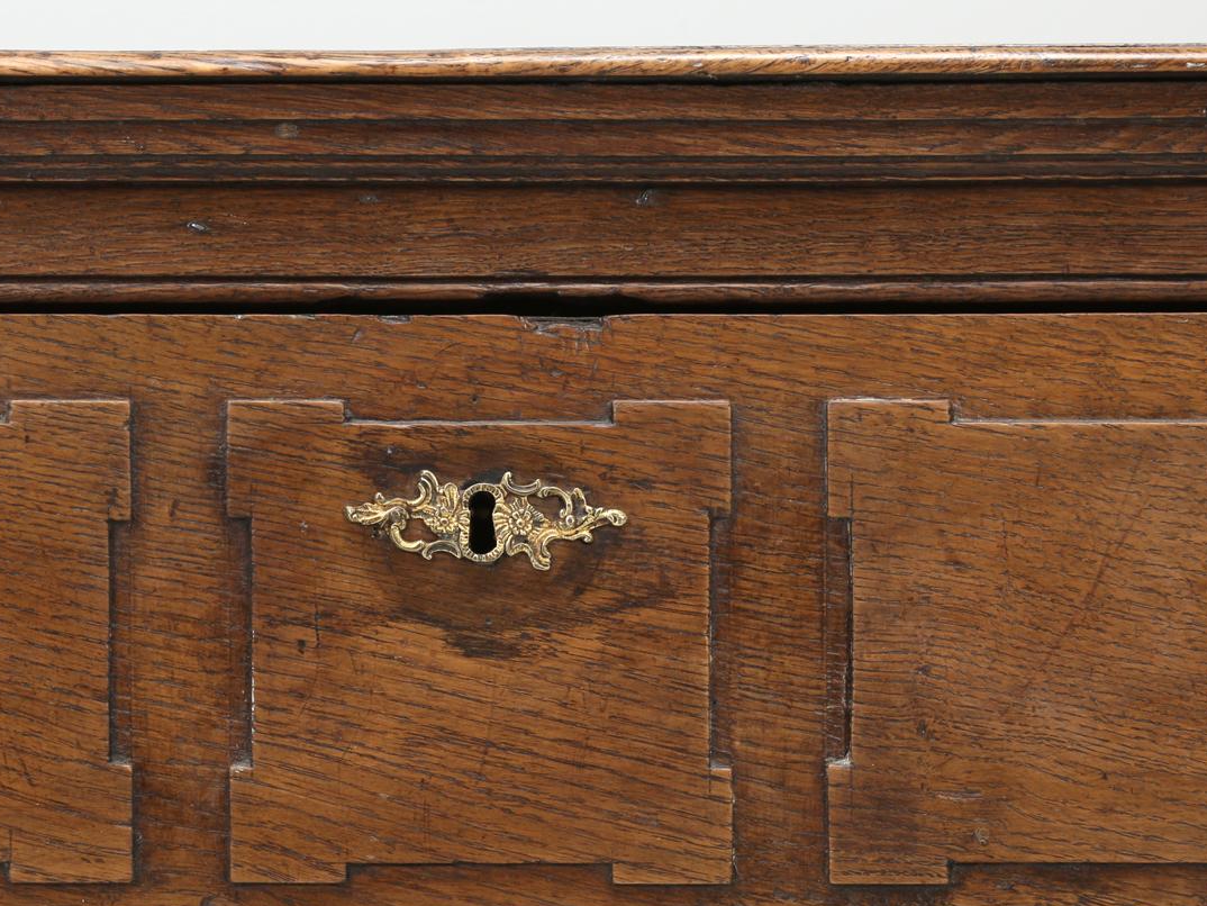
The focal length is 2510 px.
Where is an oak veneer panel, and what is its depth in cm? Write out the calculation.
Pixel: (481, 653)
Endpoints: (254, 635), (707, 668)
Size in the image = sqrt((707 - 254)^2 + (668 - 635)^2) = 454 px
Actual size: about 15.5 cm
Distance from the camera = focal length * actual size / size in the image = 2510 * 15.5 / 454 = 85.7 cm
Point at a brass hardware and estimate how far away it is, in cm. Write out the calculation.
Pixel: (506, 517)
Endpoints: (347, 517), (628, 521)
Size in the image = sqrt((628 - 347)^2 + (521 - 517)^2) = 281 px
Actual size: about 9.5 cm
Distance from the camera = focal length * actual size / size in the image = 2510 * 9.5 / 281 = 84.9 cm
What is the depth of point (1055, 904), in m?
0.863
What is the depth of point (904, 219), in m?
0.850
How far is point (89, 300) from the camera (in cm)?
85.9
